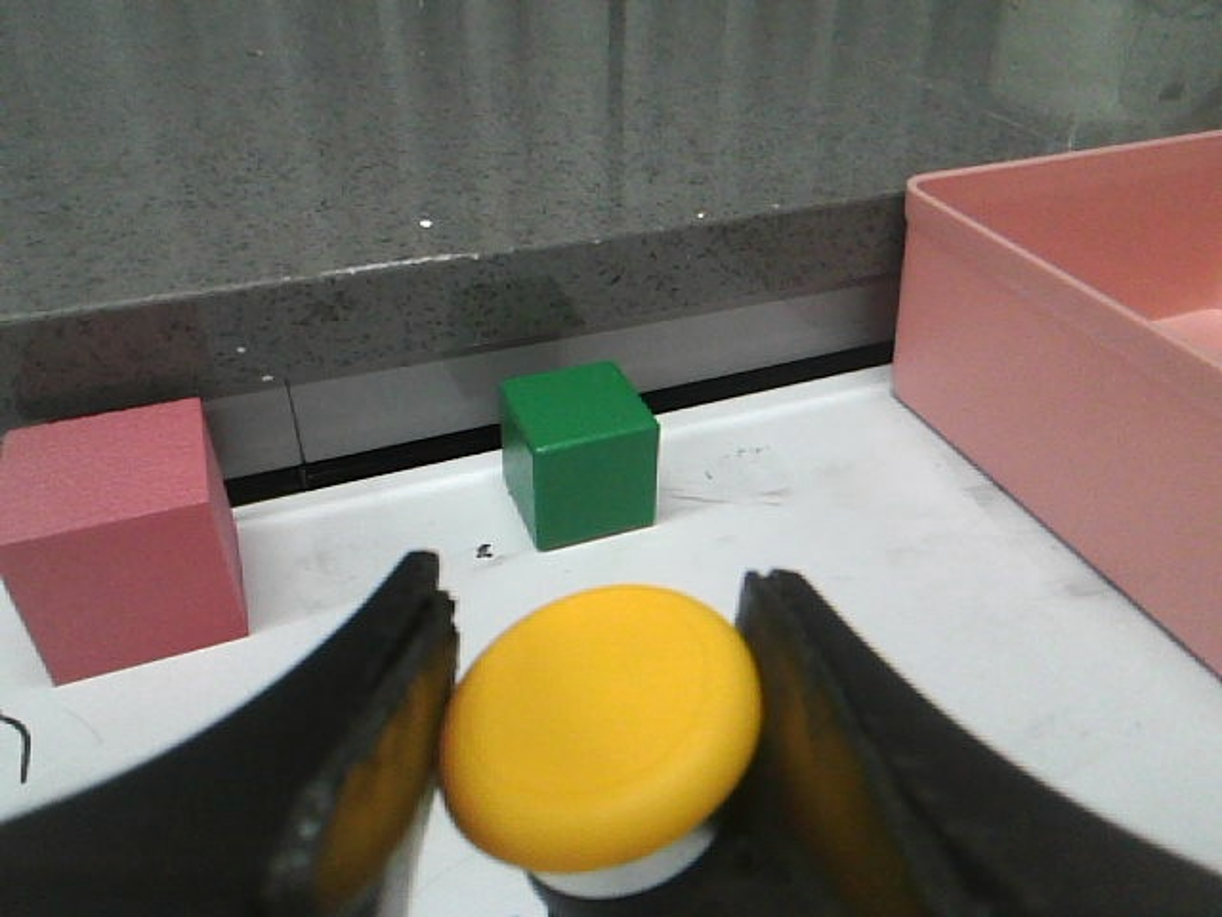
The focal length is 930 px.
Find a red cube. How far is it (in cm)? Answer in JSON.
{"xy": [121, 568], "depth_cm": 28.3}
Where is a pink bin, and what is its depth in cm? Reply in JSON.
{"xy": [1058, 342], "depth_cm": 33.2}
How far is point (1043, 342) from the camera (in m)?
0.339
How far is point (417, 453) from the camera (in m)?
0.394
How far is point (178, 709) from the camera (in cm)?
29.2
